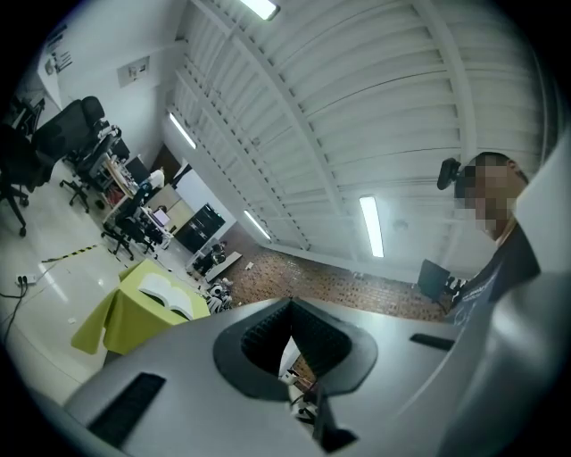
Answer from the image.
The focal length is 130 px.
The camera depth at point (x=281, y=154) is 2.04 meters.
Comparing point (x=392, y=177) with point (x=334, y=154), the nearer to the camera is point (x=392, y=177).
The camera depth at point (x=406, y=297) is 1.66 meters.
